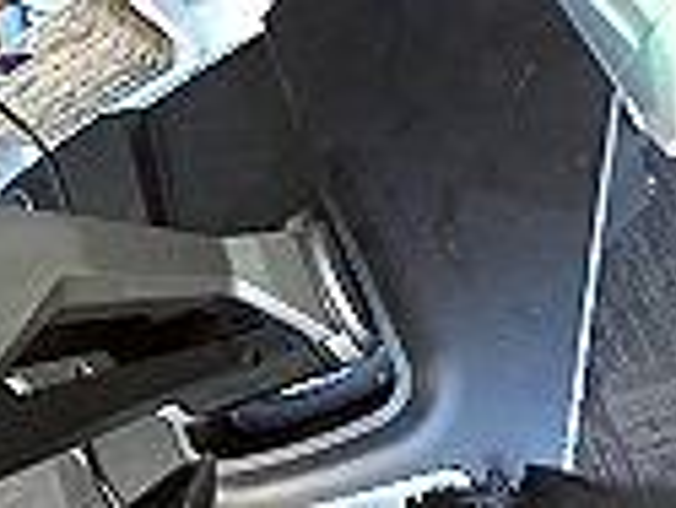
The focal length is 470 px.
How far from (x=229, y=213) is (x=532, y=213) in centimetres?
28.0

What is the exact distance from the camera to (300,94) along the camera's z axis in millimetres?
451

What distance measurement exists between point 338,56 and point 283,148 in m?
0.100

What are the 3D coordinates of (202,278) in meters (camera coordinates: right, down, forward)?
(-0.065, 0.012, 0.220)

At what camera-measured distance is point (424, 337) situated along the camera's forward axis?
1.253 ft

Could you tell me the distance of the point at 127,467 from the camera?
1.457 ft

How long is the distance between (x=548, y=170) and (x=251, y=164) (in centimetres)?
27.4

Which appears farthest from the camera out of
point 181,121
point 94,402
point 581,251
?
point 181,121

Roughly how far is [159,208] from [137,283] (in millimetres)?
353

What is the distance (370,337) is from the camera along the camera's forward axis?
13.83 inches

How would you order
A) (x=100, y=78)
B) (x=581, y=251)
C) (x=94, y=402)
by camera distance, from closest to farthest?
(x=94, y=402) → (x=581, y=251) → (x=100, y=78)

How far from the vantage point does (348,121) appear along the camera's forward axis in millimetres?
430

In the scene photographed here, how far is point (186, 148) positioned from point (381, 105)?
9.21 inches

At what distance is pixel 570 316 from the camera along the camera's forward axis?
35.7cm

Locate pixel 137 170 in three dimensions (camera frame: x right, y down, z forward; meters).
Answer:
(-0.220, -0.093, 0.502)

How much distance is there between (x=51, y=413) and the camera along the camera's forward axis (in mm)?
126

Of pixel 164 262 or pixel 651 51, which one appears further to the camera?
pixel 651 51

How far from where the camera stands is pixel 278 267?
286 mm

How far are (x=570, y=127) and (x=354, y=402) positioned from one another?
281 mm

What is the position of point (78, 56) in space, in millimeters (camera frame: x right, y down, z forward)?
(-344, -263, 595)

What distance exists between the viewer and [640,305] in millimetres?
629

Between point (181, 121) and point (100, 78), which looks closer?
point (181, 121)

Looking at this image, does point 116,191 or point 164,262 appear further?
point 116,191
